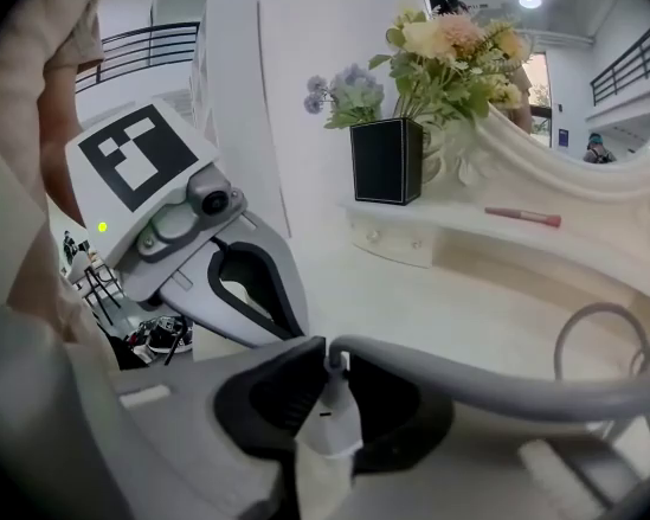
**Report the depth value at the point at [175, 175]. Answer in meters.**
0.082 meters.

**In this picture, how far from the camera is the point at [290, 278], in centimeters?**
14.5 centimeters.

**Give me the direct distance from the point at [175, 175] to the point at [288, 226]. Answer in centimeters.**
95.4 centimeters.

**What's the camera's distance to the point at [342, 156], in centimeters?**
46.4 centimeters.

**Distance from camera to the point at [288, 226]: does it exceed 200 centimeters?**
Nope.

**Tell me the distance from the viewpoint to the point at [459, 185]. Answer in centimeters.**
24.2 centimeters.

